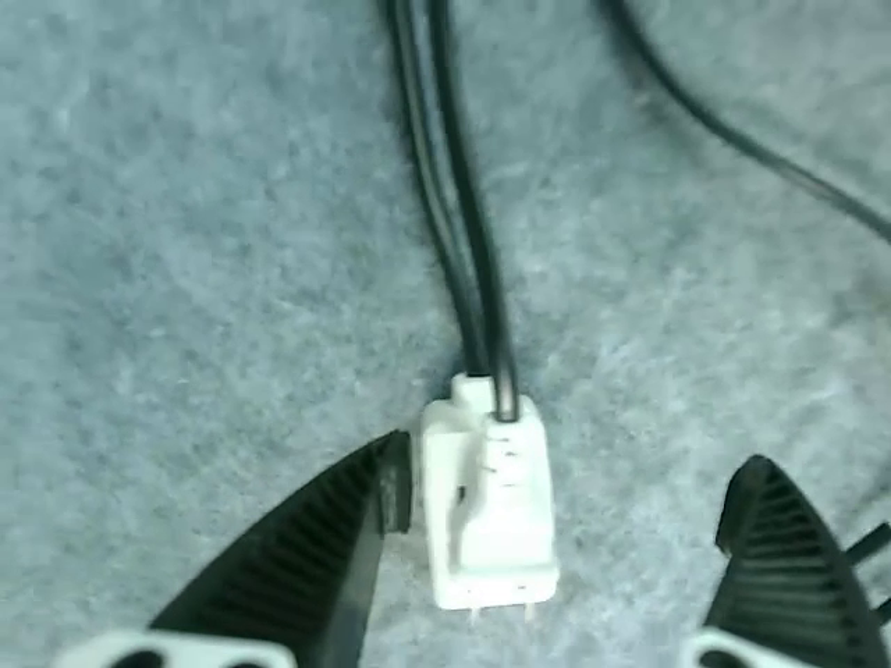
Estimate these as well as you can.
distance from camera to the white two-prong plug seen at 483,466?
Roughly 13.7 cm.
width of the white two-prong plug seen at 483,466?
2.9 cm
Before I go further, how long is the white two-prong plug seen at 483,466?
It comes to about 5.3 cm.
